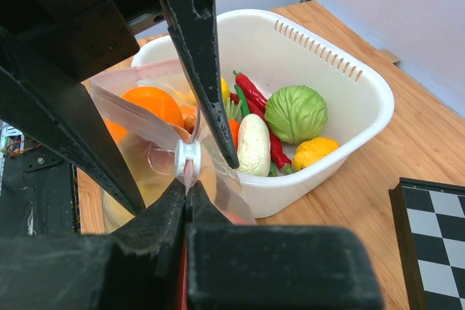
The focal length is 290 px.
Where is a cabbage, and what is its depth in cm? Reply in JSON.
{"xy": [296, 107], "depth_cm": 45.0}
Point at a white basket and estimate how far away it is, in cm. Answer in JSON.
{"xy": [268, 48], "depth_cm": 54.4}
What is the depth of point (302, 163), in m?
0.44
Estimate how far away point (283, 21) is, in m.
0.50
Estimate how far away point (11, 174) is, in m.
0.51
